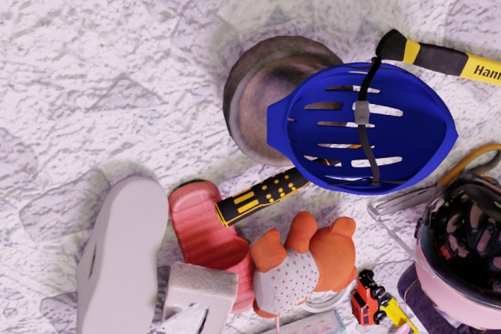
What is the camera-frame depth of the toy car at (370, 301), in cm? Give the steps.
Edge pixels: (366, 269), (367, 326)
Real size parallel to the image plane: about 9.5 cm
Size in pixels = sqrt((367 - 366)^2 + (326 - 269)^2) = 57 px
Focal length: about 720 px
Depth = focal length * real size / size in pixels = 720 * 9.5 / 57 = 120.0 cm
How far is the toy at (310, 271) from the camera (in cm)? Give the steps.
Edge pixels: (251, 259), (355, 259)
Real size parallel to the image plane: about 15.2 cm
Size in pixels = 355 - 251 = 104 px
Depth = focal length * real size / size in pixels = 720 * 15.2 / 104 = 105.2 cm
